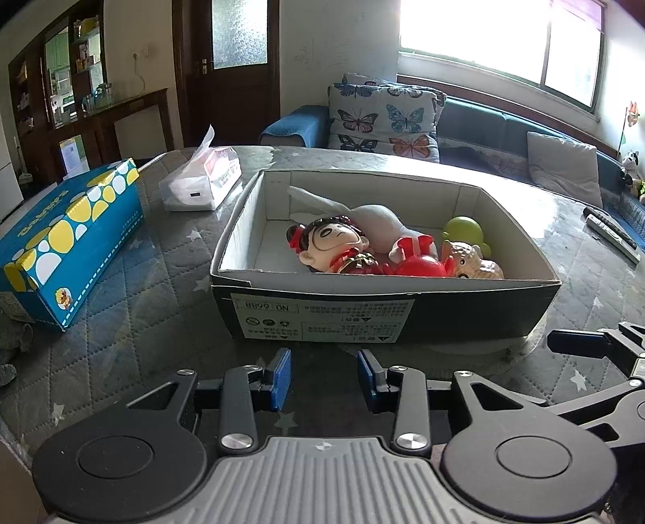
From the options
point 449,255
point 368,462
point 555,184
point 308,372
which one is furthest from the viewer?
point 555,184

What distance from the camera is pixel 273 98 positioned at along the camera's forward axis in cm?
176.6

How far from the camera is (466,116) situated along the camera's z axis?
4.850 ft

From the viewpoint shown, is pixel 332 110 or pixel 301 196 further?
pixel 332 110

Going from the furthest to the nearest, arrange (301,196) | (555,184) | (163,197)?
(555,184)
(163,197)
(301,196)

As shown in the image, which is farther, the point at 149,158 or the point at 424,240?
the point at 149,158

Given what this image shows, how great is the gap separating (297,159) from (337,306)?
1.450 ft

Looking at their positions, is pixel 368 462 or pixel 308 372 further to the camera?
pixel 308 372

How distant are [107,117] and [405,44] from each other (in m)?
2.338

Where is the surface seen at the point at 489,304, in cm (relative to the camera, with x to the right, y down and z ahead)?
(12.1, 1.7, 19.8)

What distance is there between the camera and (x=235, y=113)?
79.02 inches

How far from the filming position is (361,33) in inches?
54.25

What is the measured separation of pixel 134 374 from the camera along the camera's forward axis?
20.0 cm

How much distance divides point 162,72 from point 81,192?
7.604 ft

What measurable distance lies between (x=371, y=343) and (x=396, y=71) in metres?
1.943

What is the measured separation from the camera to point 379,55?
146.8cm

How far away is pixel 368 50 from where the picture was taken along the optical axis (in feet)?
4.771

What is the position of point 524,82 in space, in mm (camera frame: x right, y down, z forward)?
(1738, -1749, 1729)

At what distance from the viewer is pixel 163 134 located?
202.8cm

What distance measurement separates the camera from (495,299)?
0.194 meters

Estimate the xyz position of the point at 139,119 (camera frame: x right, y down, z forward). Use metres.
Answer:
(-1.595, -1.399, 1.918)

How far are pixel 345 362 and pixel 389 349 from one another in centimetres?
3.8

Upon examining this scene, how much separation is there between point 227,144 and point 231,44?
0.899 meters
